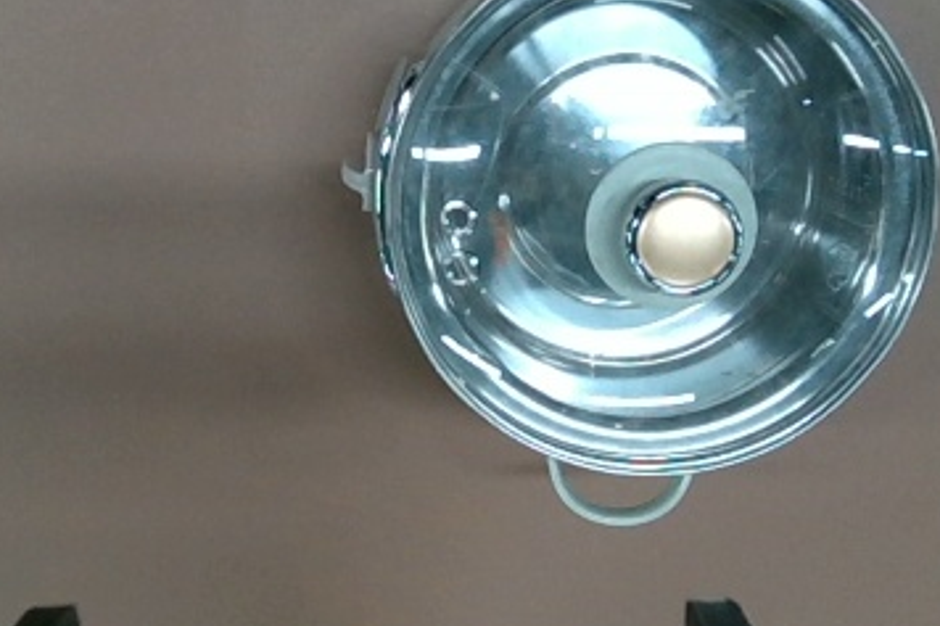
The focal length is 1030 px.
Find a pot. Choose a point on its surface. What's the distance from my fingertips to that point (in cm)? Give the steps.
Where the fingertips would meet: at (385, 619), depth ≈ 16.4 cm
Pot: at (648, 183), depth ≈ 40.1 cm
Forward = object depth - fingertip depth = 40.1 - 16.4 = 23.7 cm
Right of the fingertips ≈ 8.7 cm
Down from the fingertips ≈ -8.5 cm
Total distance = sqrt(forward^2 + right^2 + down^2) = sqrt(23.7^2 + 8.7^2 + (-8.5)^2) = 26.6 cm
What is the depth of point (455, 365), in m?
0.460
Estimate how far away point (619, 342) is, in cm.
52.5
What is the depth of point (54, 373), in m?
0.594
